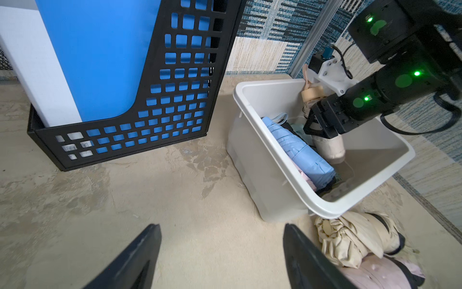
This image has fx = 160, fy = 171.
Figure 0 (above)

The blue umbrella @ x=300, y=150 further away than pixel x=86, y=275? Yes.
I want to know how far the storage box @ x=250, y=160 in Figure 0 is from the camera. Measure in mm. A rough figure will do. 271 mm.
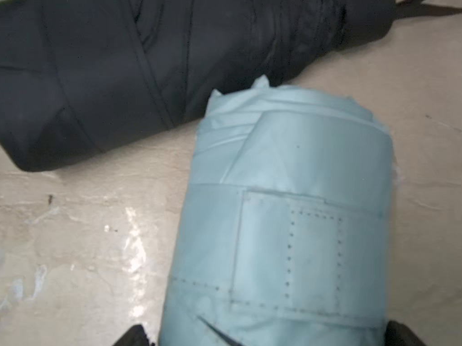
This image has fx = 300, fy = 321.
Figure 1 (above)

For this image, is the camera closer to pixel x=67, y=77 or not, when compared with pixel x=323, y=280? No.
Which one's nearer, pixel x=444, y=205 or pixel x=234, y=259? Pixel x=234, y=259.
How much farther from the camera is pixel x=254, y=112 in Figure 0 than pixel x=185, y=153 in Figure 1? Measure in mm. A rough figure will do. 96 mm.
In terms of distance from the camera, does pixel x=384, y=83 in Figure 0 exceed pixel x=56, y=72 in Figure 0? Yes.
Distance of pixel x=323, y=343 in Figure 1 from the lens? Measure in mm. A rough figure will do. 77 mm.
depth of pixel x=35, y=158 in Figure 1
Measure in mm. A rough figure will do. 118 mm.
